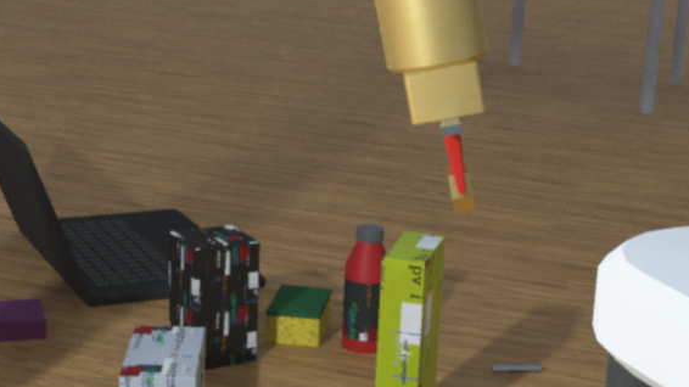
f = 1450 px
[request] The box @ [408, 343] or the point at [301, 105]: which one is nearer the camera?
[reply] the box @ [408, 343]
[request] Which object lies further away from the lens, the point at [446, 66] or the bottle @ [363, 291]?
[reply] the bottle @ [363, 291]
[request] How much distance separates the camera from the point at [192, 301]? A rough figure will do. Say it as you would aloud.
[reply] one hundred fifty centimetres
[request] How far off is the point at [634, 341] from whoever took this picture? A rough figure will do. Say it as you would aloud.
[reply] thirty-nine centimetres
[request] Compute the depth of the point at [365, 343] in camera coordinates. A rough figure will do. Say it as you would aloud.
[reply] one hundred fifty-eight centimetres
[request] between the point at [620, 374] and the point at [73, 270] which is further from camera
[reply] the point at [73, 270]
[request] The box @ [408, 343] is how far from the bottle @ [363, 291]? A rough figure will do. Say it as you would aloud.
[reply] twenty-seven centimetres
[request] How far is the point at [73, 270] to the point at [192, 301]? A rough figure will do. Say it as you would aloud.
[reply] twenty-three centimetres
